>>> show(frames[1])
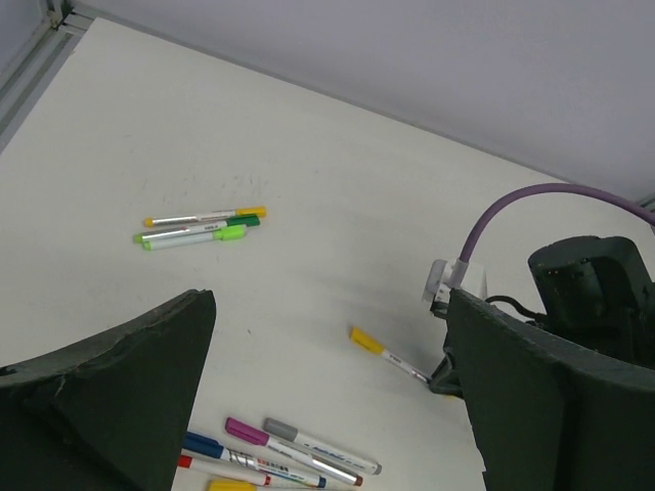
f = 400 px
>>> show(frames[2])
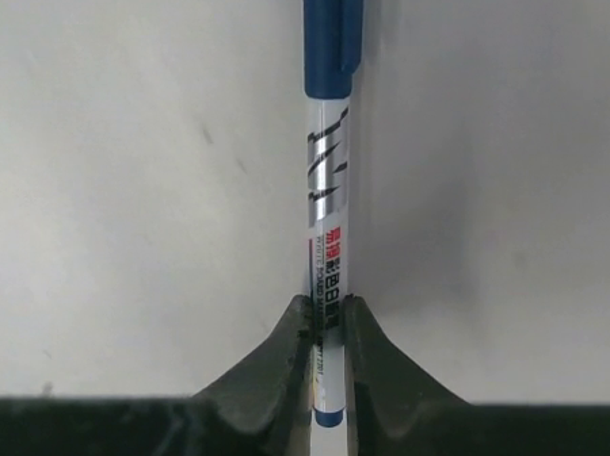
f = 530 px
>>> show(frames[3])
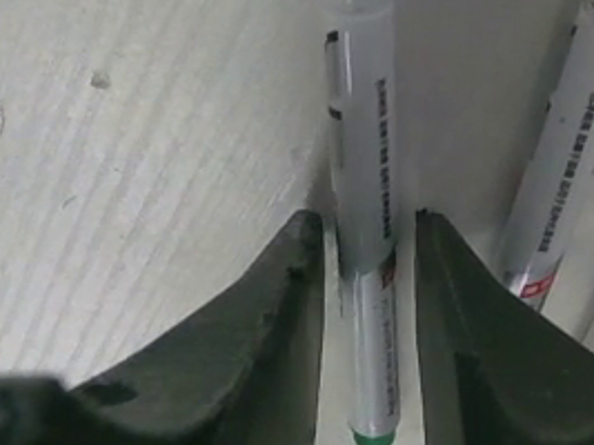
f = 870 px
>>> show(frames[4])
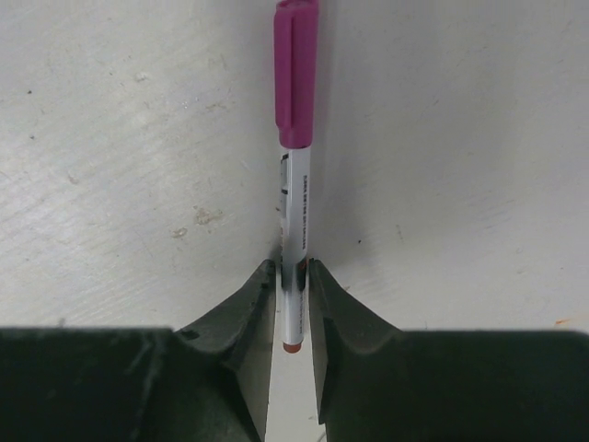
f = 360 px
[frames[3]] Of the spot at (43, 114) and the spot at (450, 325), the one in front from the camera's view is the spot at (450, 325).
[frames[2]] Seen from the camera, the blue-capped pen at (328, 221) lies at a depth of 13.0 cm.
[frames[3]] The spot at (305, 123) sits 13.8 cm from the camera.
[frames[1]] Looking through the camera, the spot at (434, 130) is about 74.8 cm away.
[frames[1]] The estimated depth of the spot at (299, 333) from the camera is 43.9 cm.
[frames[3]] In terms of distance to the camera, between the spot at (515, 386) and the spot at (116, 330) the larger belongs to the spot at (116, 330).
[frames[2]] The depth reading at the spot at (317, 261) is 13.5 cm.
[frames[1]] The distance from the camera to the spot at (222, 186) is 50.1 cm.
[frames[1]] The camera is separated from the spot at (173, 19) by 60.2 cm.
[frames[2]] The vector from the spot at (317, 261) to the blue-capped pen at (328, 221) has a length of 1.2 cm.
